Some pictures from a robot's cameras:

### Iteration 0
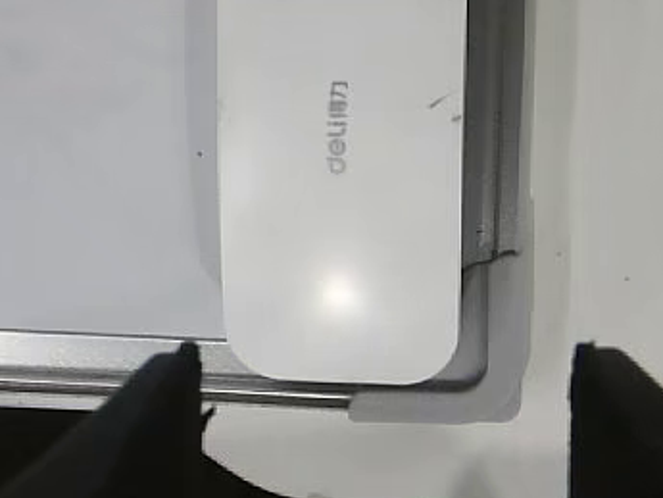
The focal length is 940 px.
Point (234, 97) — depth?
23.4 centimeters
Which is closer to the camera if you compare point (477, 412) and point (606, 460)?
Point (606, 460)
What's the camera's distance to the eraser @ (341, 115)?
23.0 centimeters

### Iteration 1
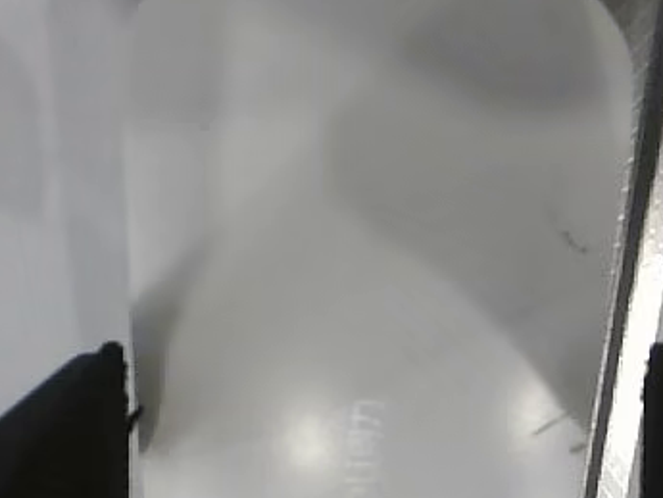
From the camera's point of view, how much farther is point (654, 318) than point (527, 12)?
4.1 centimeters
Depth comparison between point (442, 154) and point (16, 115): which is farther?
Point (16, 115)

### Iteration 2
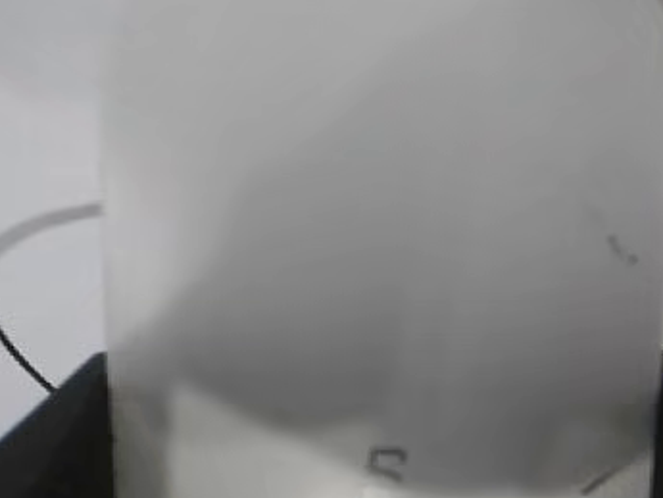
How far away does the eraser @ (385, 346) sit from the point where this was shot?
10.4 centimeters
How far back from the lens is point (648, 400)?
10.3 centimeters
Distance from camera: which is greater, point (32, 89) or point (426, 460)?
Point (32, 89)
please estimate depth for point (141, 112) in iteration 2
10.1 centimeters

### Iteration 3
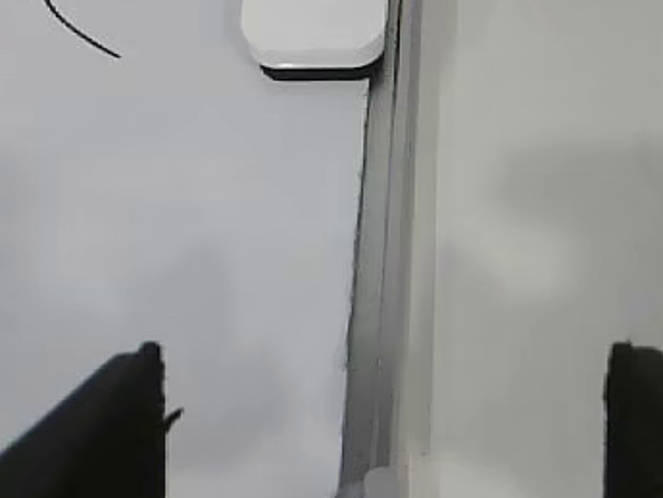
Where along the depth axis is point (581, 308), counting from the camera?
35.1 centimeters
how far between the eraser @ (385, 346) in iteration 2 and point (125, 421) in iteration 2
3.0 centimeters
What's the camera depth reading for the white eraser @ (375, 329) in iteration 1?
12.4 centimeters
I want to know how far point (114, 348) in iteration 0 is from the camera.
28.5 centimeters
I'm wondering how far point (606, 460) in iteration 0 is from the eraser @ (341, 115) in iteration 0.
14.2 centimeters
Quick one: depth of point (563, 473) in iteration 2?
11.0 centimeters
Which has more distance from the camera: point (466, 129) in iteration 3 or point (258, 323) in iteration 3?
Point (466, 129) in iteration 3
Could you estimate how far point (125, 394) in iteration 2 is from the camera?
10.7 centimeters
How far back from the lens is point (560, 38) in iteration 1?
11.3 centimeters
